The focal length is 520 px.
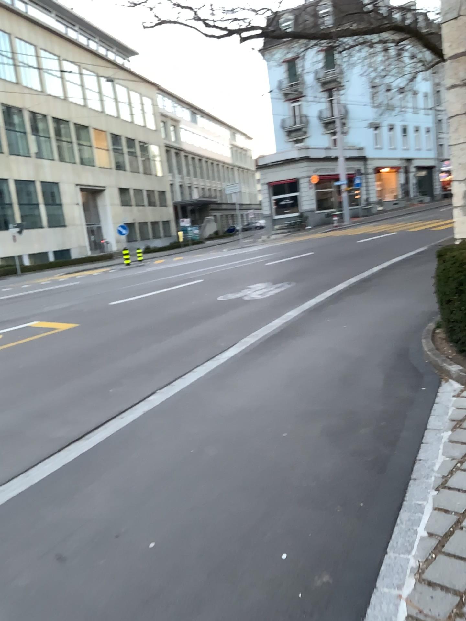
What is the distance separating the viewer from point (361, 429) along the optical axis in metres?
3.41

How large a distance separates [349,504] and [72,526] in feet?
4.92

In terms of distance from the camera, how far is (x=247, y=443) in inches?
138

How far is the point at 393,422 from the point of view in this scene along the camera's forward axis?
3434mm

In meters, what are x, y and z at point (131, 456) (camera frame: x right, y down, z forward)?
(-0.71, 1.08, 3.67)

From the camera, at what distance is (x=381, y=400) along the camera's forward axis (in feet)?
12.6

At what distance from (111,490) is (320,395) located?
5.87 ft

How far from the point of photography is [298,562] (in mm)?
2225

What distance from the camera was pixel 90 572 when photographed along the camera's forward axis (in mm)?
2400

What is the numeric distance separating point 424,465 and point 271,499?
0.86 metres

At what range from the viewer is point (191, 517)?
274 centimetres

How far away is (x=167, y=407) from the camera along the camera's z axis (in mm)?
4586

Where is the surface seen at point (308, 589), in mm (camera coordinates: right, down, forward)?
(303, 1133, 2059)

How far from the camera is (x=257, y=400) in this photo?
4.32 metres

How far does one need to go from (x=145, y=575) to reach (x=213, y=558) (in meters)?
0.31

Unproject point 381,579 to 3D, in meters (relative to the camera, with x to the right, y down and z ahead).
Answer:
(0.59, 1.09, 2.05)
